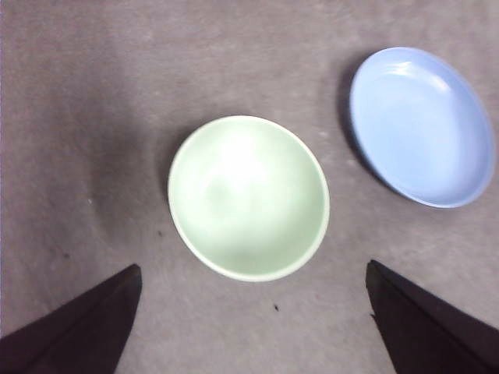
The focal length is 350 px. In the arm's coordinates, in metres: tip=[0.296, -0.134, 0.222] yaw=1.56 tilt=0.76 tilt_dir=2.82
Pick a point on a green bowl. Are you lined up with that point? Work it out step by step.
Green bowl: at (248, 194)
Where the gripper would land if it went straight down: (191, 300)
Offset right in the image ≈ 0.047 m
Offset up in the image ≈ 0.098 m
Image right, in the arm's axes = (cos(yaw), sin(yaw)) = (cos(1.56), sin(1.56)) = (0.011, 1.000)
Image up, in the arm's axes = (-sin(yaw), cos(yaw)) = (-1.000, 0.011)
Move = offset right * image right + offset up * image up = 0.047 * (0.011, 1.000) + 0.098 * (-1.000, 0.011) = (-0.097, 0.048) m
Goal = tip + move = (0.296, -0.134) + (-0.097, 0.048) = (0.199, -0.086) m
Distance to move = sqrt((-0.097)^2 + 0.048^2) = 0.108 m
Lined up (within 0.02 m)? 0.108 >= 0.02, so no
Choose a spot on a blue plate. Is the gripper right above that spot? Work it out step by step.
Blue plate: at (423, 134)
Where the gripper would land if it went straight down: (191, 300)
Offset right in the image ≈ 0.268 m
Offset up in the image ≈ 0.196 m
Image right, in the arm's axes = (cos(yaw), sin(yaw)) = (cos(1.56), sin(1.56)) = (0.011, 1.000)
Image up, in the arm's axes = (-sin(yaw), cos(yaw)) = (-1.000, 0.011)
Move = offset right * image right + offset up * image up = 0.268 * (0.011, 1.000) + 0.196 * (-1.000, 0.011) = (-0.193, 0.270) m
Goal = tip + move = (0.296, -0.134) + (-0.193, 0.270) = (0.103, 0.136) m
Distance to move = sqrt((-0.193)^2 + 0.270^2) = 0.332 m
Lined up (within 0.02 m)? 0.332 >= 0.02, so no
